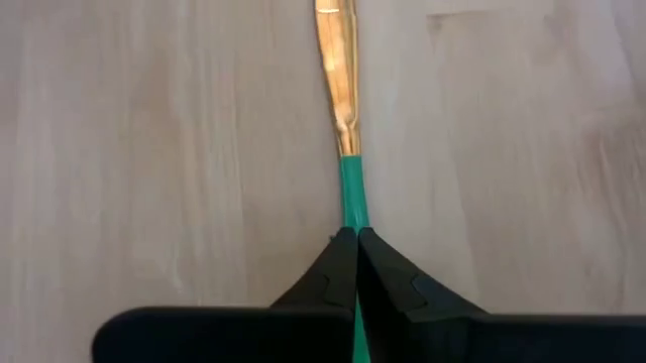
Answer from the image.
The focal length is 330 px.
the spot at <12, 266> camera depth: 5 in.
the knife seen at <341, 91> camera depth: 6 in.
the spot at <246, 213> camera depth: 5 in.
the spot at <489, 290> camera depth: 5 in.
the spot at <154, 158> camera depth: 6 in.
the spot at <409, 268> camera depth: 3 in.
